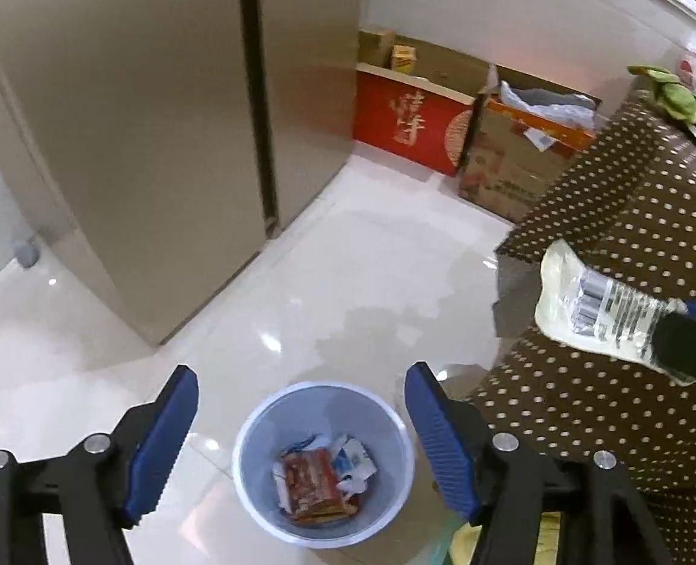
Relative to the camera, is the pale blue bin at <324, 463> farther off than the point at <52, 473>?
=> yes
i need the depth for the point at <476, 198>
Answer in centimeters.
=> I'd say 119 centimeters.
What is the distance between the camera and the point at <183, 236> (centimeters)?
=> Somewhere near 70 centimeters.
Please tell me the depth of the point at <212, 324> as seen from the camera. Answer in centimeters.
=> That's 86 centimeters.
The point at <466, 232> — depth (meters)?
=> 1.13 meters from the camera.
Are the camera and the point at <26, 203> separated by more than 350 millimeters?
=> yes
